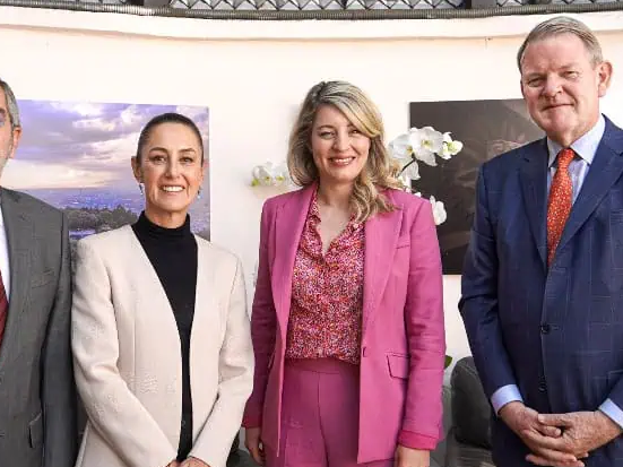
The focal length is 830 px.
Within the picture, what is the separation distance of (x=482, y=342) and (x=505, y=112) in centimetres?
221

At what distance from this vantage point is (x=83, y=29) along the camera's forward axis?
371 cm

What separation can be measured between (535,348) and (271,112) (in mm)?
2334

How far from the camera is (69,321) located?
2198 millimetres

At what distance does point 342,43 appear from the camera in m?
4.11

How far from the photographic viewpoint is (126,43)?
3.84 metres

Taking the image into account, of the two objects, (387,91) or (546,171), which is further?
(387,91)

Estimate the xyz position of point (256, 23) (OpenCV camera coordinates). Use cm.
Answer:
(-27, -102, 399)

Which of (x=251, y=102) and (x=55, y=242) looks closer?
(x=55, y=242)

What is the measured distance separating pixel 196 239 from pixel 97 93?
175 centimetres

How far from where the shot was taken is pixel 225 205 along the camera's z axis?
4009 millimetres

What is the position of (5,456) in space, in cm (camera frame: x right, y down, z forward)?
(-74, 54, 200)

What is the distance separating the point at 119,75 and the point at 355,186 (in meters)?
1.91

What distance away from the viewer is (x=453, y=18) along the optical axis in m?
4.11

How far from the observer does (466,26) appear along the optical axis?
4098 millimetres

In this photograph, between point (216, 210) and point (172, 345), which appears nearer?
point (172, 345)

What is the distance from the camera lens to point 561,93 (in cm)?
201

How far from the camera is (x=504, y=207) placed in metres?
2.15

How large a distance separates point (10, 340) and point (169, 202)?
0.52 meters

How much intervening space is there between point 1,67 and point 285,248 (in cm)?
197

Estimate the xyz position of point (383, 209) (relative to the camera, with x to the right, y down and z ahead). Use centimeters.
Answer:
(20, -7, 228)
